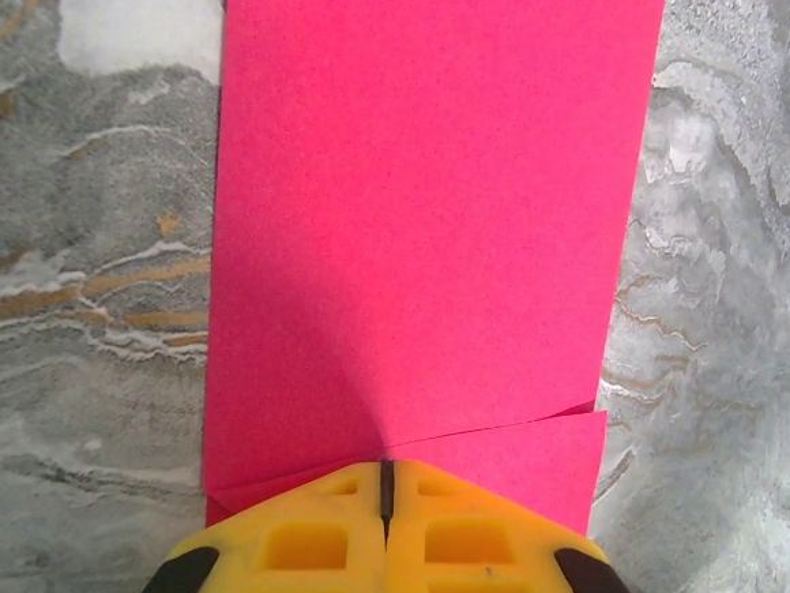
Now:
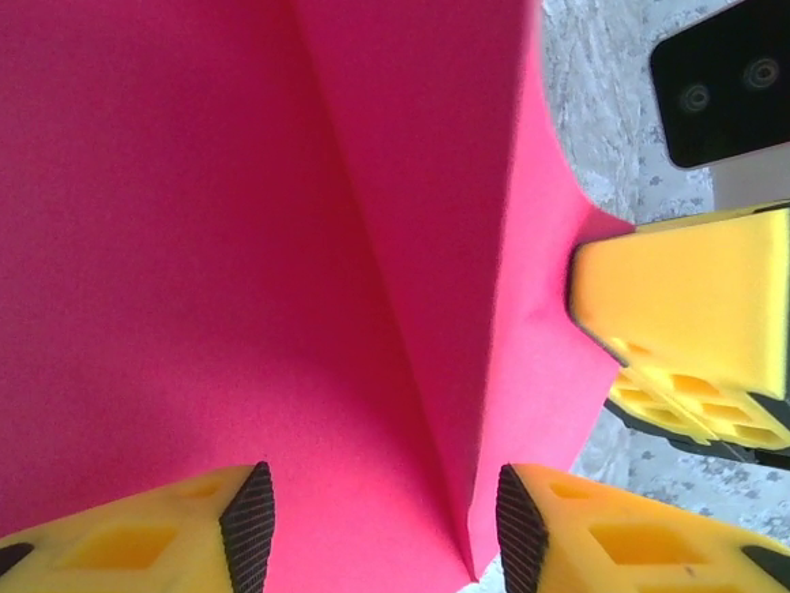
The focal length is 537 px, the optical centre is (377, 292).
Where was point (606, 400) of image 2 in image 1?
moved
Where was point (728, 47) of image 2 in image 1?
out of view
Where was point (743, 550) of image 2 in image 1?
on the gripper
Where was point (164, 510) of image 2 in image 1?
on the gripper
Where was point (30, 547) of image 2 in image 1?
on the gripper
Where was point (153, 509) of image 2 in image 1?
on the gripper
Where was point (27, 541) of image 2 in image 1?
on the gripper
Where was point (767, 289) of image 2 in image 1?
out of view
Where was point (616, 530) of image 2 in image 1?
on the gripper
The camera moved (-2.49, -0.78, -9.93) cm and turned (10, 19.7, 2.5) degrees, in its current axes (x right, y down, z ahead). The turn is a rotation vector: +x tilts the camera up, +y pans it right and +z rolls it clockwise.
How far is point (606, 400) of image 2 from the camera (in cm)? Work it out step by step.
In image 1: it moved, so can't triangulate
Depth by eye ≈ 14.1 cm
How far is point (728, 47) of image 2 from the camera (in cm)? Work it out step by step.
In image 1: out of view, so can't triangulate
Depth by eye ≈ 15.0 cm
